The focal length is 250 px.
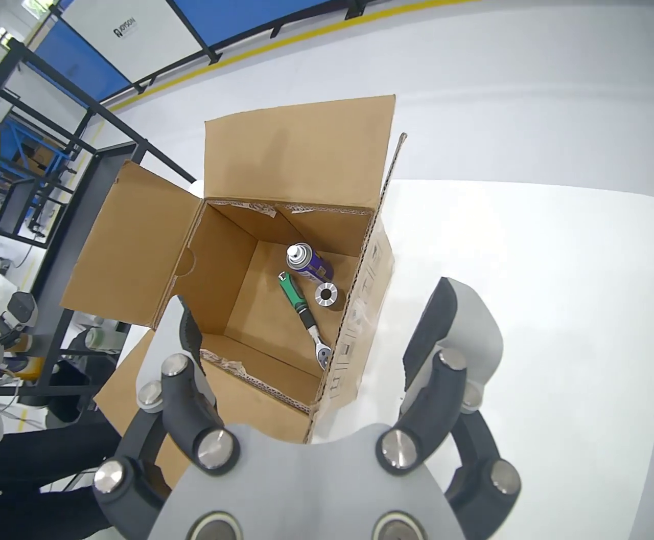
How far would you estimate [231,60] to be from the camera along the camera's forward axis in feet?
7.448

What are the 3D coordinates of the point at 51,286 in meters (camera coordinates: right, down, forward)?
(-0.784, 0.049, 0.700)

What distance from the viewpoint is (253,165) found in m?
0.358

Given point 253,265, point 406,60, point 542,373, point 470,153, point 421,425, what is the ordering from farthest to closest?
point 406,60, point 470,153, point 253,265, point 542,373, point 421,425

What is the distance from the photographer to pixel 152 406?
73mm

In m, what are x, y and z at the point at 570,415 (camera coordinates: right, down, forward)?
(0.316, 0.180, 0.278)

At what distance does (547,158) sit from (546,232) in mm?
992

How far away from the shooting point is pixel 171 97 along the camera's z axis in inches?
98.98

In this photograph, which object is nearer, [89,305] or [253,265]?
[89,305]

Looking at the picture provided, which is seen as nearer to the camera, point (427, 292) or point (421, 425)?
point (421, 425)

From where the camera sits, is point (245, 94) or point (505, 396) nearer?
point (505, 396)

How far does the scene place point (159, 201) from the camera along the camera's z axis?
38.5 centimetres

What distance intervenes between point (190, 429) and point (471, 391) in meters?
0.082

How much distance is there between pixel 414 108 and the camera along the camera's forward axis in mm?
1309

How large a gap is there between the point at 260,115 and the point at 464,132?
122.8 centimetres

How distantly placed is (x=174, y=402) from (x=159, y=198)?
406 millimetres

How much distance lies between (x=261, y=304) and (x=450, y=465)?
384mm

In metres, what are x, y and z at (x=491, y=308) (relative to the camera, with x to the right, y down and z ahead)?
(0.254, 0.058, 0.351)

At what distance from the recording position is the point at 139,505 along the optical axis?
53 mm

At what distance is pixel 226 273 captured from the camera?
489mm

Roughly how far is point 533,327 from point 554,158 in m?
1.104

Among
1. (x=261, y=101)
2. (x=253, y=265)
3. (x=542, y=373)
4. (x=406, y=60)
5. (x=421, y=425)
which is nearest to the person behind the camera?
(x=421, y=425)

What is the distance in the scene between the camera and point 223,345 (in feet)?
1.355
